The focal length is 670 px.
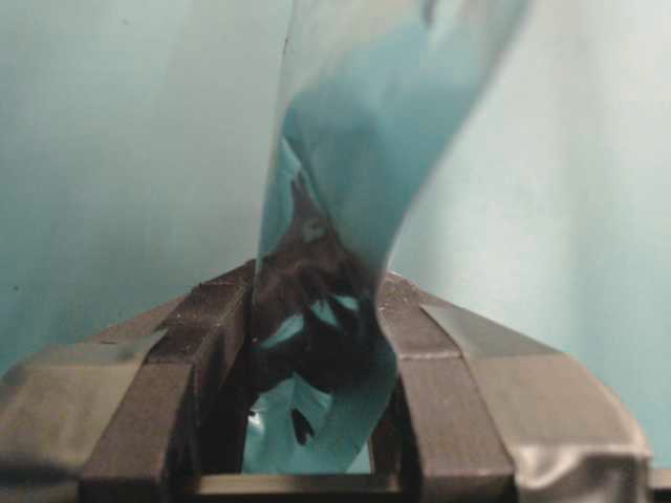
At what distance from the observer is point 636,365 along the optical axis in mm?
173

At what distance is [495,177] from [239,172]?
2.87 inches

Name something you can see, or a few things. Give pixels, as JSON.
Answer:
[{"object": "foil", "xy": [346, 157]}]

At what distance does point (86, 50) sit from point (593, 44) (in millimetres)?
160

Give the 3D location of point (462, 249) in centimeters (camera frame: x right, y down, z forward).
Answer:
(3.7, 0.1, 17.7)

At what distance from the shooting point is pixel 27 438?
0.221 ft

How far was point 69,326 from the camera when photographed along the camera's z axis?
0.147 meters

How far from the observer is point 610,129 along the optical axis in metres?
0.206

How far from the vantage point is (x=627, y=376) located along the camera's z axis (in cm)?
17.1

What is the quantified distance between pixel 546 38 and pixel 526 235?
0.254ft

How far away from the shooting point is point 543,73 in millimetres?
211

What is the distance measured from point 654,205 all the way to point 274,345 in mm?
131

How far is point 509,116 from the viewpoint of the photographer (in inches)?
7.88

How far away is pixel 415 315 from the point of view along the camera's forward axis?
0.340ft

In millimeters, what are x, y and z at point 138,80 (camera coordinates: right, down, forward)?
(-48, -44, 174)

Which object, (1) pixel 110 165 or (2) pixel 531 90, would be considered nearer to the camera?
(1) pixel 110 165

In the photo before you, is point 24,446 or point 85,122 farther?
point 85,122

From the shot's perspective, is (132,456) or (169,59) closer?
(132,456)
